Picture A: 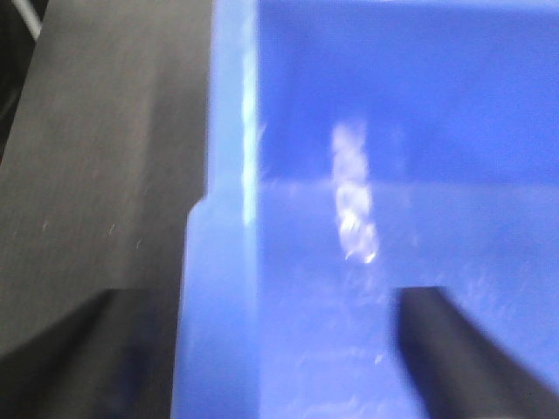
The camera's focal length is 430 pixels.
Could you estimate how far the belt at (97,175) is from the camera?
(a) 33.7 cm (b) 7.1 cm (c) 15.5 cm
a
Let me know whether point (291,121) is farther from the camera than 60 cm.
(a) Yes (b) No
b
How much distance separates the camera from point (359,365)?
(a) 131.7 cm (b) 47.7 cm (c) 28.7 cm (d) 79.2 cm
c
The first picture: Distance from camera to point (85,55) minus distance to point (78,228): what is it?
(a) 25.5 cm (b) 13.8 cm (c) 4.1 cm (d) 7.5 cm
d
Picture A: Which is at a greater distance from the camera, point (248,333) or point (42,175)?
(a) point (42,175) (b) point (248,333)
a
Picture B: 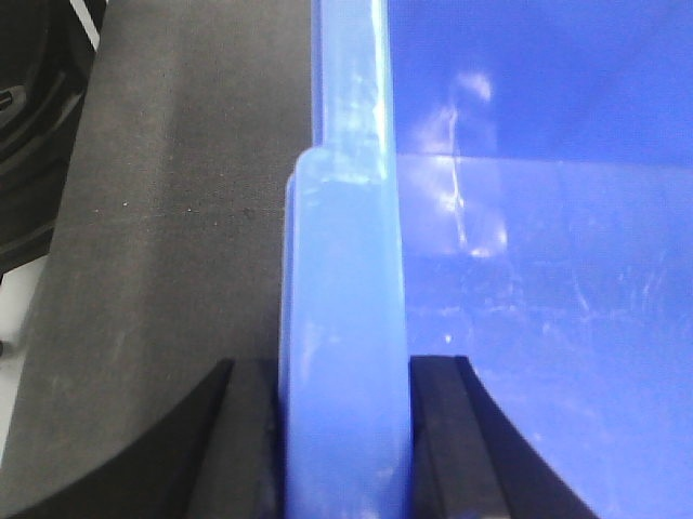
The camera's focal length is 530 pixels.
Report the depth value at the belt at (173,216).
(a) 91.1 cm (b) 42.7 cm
b
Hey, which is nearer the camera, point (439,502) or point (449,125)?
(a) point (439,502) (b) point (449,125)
a
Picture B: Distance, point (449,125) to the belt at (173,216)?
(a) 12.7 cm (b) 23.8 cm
b
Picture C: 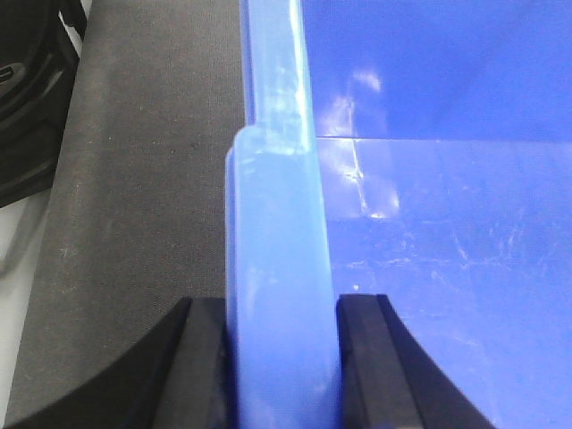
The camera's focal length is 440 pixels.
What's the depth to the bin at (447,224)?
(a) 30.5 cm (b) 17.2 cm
a
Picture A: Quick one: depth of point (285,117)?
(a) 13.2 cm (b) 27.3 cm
b
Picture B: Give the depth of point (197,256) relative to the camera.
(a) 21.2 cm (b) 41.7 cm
b
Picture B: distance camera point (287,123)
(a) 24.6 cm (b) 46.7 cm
b
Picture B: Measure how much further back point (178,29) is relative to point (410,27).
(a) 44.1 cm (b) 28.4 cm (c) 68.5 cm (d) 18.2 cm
b
